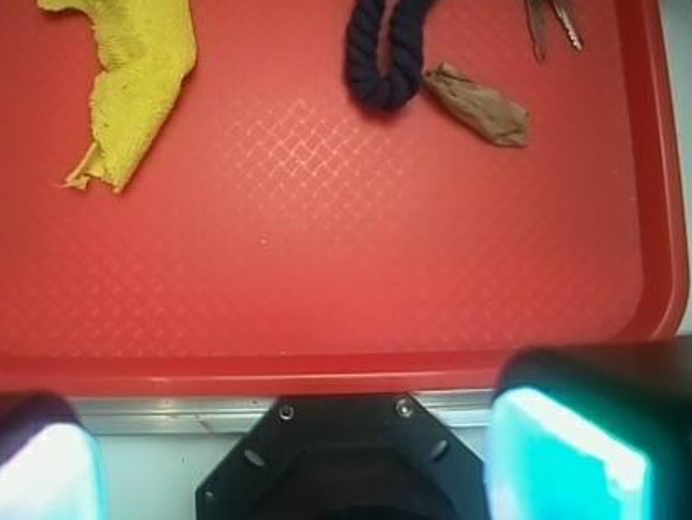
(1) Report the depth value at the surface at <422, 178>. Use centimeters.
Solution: About 30.3 cm
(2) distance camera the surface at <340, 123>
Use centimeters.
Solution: About 30.0 cm
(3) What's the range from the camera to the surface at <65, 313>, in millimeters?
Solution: About 280 mm
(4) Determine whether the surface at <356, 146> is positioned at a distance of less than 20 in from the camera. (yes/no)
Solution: Yes
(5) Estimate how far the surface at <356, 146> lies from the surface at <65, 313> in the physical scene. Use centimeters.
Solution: About 18.2 cm
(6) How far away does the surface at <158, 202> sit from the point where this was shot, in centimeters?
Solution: About 28.8 cm
